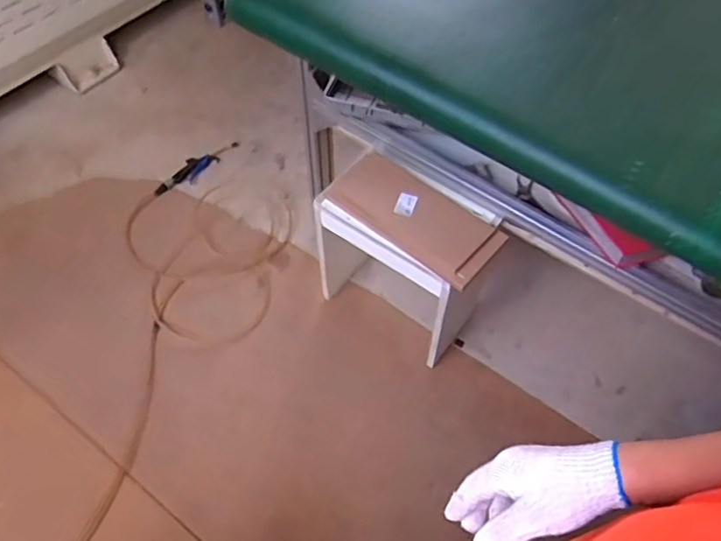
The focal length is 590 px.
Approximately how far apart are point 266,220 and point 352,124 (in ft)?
2.111

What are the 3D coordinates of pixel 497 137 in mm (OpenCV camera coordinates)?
(213, -206, 903)

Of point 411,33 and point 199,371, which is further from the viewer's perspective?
point 199,371

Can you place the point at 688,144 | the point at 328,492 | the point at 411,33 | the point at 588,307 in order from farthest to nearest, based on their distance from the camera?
1. the point at 588,307
2. the point at 328,492
3. the point at 411,33
4. the point at 688,144

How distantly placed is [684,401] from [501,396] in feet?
1.573

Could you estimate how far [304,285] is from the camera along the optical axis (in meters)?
1.814

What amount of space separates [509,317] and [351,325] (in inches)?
18.10

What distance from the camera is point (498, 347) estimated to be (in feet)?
5.429

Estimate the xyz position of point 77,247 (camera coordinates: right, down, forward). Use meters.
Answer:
(-0.891, -0.073, 1.911)

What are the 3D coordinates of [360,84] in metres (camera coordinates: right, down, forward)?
(0.000, -0.329, 1.043)

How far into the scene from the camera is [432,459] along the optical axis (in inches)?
59.67

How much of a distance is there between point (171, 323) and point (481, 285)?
0.892 meters

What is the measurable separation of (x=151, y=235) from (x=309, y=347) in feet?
2.116

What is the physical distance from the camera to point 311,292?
1801mm

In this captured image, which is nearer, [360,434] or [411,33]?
[411,33]

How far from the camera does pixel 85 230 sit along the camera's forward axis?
1.912 metres

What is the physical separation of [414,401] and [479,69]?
34.76 inches

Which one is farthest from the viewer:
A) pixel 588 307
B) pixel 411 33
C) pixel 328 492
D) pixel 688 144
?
pixel 588 307

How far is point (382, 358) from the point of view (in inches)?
66.38

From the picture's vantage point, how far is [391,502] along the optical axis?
147.0cm

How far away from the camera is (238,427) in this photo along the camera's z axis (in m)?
1.587

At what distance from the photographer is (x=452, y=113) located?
0.939 metres

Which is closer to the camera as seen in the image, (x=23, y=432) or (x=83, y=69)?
(x=23, y=432)
